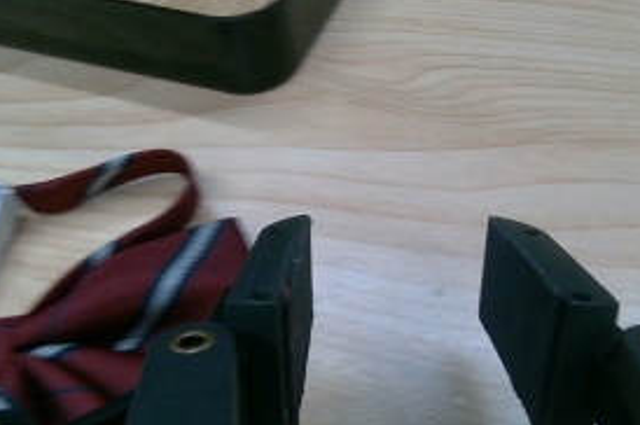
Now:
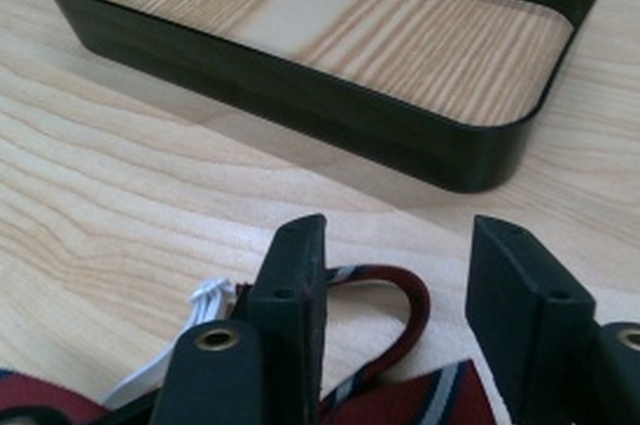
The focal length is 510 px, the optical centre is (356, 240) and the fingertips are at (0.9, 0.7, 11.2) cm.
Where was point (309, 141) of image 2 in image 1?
[109, 72]
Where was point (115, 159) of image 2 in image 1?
out of view
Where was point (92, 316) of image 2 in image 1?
out of view
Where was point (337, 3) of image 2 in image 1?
out of view
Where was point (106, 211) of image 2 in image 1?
out of view
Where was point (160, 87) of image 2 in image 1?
out of view
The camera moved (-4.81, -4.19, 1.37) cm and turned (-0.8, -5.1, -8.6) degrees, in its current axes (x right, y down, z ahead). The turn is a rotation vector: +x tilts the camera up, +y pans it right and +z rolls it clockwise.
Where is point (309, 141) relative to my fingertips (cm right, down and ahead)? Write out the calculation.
In image 1: (109, 72)
Lens distortion: small
With the camera's turn undone = (109, 72) rotated by (0.8, 5.1, 8.6) degrees = (189, 40)
Shift in x = 189 - 309 = -120 px
Pixels from centre = 189 - 356 = -167 px
Depth = (focal length · move right - pixels from centre · move ahead) / shift = (510 · (-4.81) - (-167) · 1.37) / (-120) = (-2453.1 - (-228.79)) / (-120) = -2224.31 / (-120) = 18.5 cm
Right of the camera = (x - centre x) · depth / focal length = (309 - 356) · 18.5 / 510 = -1.7 cm
Down from the camera = (y - centre y) · depth / focal length = (141 - 240) · 18.5 / 510 = -3.6 cm
From the fingertips = (right, down, depth) - fingertips = (-1.7, -3.6, 18.5) - (0.9, 0.7, 11.2) = (-2.6, -4.3, 7.3) cm
Between the fingers? no
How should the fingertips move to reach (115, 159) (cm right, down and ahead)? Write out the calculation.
In image 1: out of view, so can't triangulate
Depth by eye ≈ 18.1 cm
Right of the camera = (x - centre x) · depth / focal length = (115 - 356) · 18.1 / 510 = -8.6 cm
Down from the camera = (y - centre y) · depth / focal length = (159 - 240) · 18.1 / 510 = -2.9 cm
From the fingertips = (right, down, depth) - fingertips = (-8.6, -2.9, 18.1) - (0.9, 0.7, 11.2) = (-9.5, -3.6, 6.9) cm
Between the fingers? no
